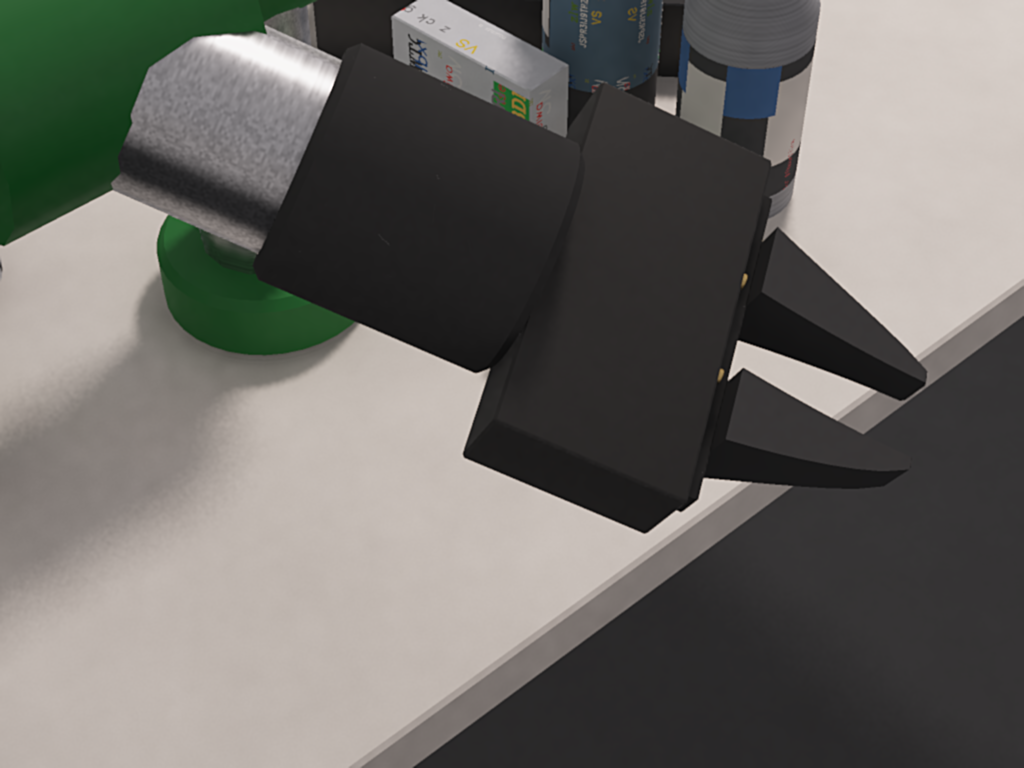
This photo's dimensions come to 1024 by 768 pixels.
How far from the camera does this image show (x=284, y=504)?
761mm

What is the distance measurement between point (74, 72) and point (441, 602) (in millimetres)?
329

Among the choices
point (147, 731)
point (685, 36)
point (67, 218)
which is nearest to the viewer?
point (147, 731)

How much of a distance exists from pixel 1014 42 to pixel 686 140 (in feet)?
1.71

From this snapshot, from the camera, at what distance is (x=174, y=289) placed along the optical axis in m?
0.81

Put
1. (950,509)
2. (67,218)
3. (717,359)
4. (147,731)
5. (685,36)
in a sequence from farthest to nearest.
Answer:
(950,509) → (67,218) → (685,36) → (147,731) → (717,359)

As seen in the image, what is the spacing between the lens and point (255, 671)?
2.303ft

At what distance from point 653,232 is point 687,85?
343 millimetres

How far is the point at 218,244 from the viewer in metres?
0.80

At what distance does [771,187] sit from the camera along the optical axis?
87.4 cm

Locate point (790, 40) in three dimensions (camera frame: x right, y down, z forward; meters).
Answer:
(0.127, -0.157, 0.810)

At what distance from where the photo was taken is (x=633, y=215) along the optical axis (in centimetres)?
52.1

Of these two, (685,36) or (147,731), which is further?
(685,36)

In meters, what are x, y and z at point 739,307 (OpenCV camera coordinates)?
(0.068, -0.023, 0.531)

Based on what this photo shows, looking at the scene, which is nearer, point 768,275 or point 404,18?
point 768,275

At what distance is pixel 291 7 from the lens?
720mm

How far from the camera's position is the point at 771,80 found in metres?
0.82

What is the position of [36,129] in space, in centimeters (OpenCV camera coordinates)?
(-12.1, -6.5, 45.3)

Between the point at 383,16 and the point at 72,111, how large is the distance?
0.51m

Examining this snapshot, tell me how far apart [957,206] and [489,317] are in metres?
0.47

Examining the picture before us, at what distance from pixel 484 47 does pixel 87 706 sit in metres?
0.37

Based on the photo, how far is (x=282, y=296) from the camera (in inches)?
31.47
